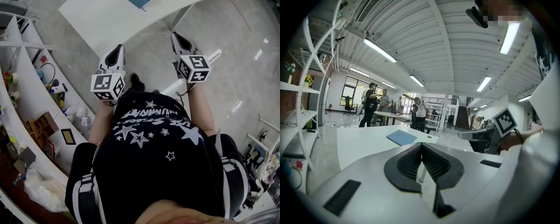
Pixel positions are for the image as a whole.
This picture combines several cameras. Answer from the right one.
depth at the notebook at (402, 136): 1.7 ft
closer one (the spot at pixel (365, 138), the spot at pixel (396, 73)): the spot at pixel (365, 138)
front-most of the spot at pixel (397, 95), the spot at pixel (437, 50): the spot at pixel (437, 50)
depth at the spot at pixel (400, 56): 6.5 ft
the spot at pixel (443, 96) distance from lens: 16.2 ft
